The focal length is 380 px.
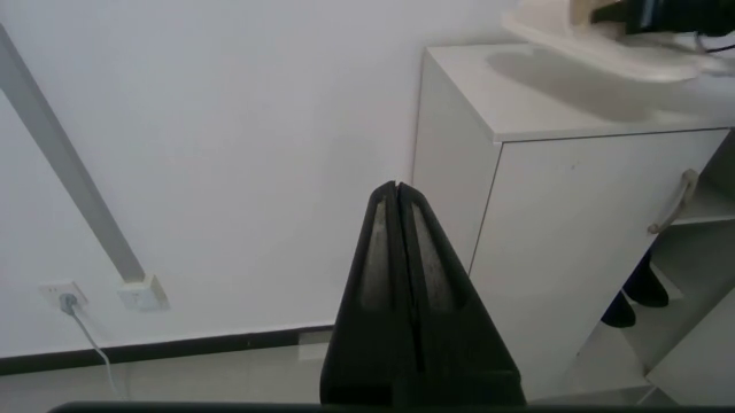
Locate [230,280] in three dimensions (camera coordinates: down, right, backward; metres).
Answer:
(0.176, -0.342, -0.945)

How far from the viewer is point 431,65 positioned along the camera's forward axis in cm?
60.9

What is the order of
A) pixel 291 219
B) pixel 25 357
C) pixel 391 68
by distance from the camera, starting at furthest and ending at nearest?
pixel 25 357
pixel 291 219
pixel 391 68

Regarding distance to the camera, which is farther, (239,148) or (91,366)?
(91,366)

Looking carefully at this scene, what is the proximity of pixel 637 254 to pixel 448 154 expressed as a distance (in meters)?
0.32

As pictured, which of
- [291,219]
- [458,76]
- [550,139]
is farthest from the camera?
[291,219]

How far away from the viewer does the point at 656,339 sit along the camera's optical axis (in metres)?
0.91

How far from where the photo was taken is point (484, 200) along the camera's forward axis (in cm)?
44.2

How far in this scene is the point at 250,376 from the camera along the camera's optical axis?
1083 millimetres

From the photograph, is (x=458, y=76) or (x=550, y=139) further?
(x=458, y=76)

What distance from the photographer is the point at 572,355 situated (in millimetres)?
760

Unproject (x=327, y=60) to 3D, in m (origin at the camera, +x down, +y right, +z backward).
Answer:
(-0.255, -0.065, -0.638)

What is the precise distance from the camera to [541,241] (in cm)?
49.5

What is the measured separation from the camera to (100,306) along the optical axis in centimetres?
95.0

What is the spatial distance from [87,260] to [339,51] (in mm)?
737

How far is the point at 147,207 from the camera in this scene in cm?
77.8

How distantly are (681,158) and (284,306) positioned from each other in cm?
90.9

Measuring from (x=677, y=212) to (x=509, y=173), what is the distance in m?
0.27

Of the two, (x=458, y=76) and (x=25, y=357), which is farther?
(x=25, y=357)

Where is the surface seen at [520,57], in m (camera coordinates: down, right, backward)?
(-0.234, 0.237, -0.575)

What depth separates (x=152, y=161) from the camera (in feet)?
2.34

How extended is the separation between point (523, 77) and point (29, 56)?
742 mm

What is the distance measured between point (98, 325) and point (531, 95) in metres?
1.15
